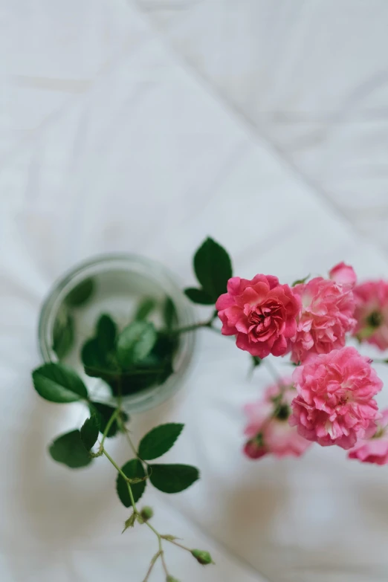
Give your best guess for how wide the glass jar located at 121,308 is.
7.5 cm
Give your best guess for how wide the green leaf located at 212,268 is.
1.7 cm
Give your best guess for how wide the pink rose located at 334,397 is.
4.0 cm
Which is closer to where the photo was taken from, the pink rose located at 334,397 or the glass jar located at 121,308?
Closer: the pink rose
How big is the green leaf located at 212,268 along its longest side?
It comes to about 2.8 cm.
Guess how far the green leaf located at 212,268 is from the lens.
Roughly 39.5 cm.
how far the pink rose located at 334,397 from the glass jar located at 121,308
Just about 20.0 cm.
